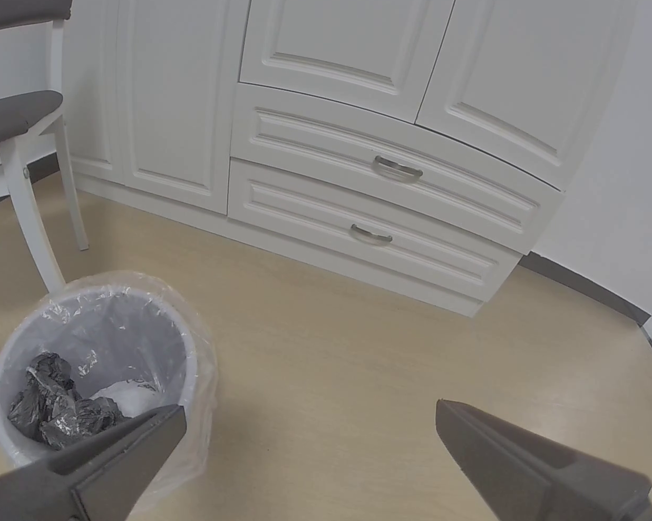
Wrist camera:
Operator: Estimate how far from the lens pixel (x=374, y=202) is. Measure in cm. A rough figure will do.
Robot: 65 cm
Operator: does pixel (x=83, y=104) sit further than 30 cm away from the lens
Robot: yes
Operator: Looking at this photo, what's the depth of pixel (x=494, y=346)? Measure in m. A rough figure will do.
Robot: 0.72 m
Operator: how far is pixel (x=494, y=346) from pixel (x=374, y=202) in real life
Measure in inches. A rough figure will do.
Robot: 22 in
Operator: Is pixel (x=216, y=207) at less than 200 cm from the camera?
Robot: yes
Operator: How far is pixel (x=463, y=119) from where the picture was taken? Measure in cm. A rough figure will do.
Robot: 50 cm
